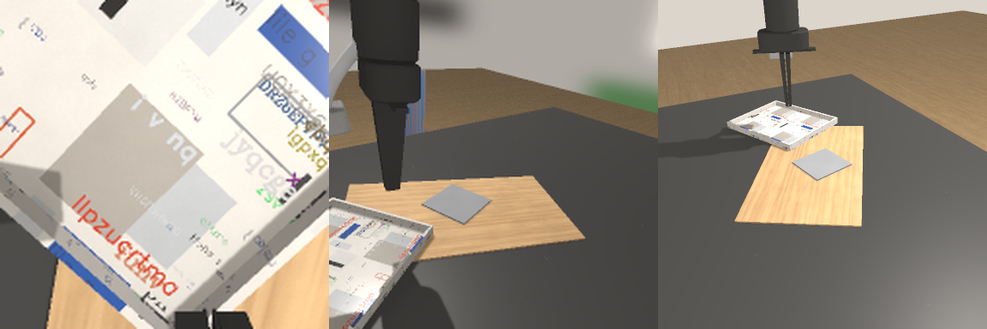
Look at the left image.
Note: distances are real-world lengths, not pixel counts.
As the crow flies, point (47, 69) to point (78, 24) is 0.020 m.
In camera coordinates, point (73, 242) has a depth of 0.185 m.
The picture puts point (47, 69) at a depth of 0.172 m.
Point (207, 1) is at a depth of 0.166 m.
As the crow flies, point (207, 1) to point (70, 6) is 0.048 m.
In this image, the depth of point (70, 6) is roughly 0.167 m.
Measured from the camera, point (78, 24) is 0.168 m away.
